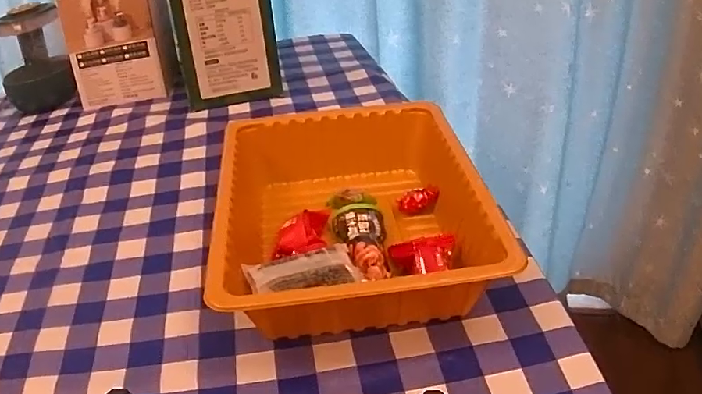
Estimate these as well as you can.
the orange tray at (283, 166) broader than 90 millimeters yes
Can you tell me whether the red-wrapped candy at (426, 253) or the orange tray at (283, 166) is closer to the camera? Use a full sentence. The nearer to the camera, of the red-wrapped candy at (426, 253) and the orange tray at (283, 166), is the red-wrapped candy.
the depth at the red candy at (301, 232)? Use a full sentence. The red candy at (301, 232) sits 491 millimeters from the camera.
